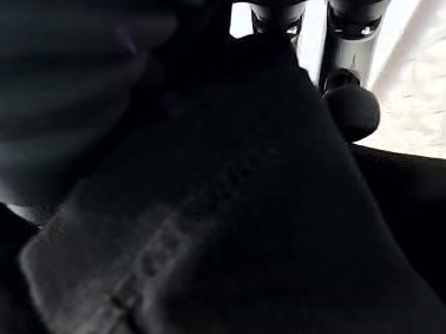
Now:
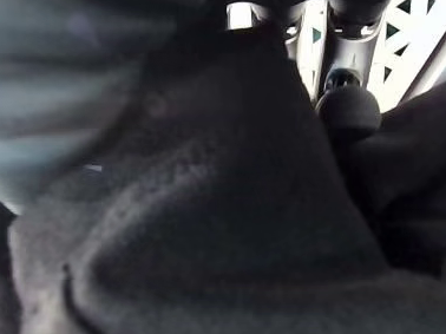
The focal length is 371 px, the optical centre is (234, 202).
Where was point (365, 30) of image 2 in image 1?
on the gripper
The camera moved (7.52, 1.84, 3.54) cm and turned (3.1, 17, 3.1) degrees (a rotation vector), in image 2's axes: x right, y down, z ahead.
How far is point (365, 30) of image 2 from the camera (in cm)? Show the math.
Match in image 1: it moves with the camera, so can't triangulate
Estimated depth ≈ 8.8 cm
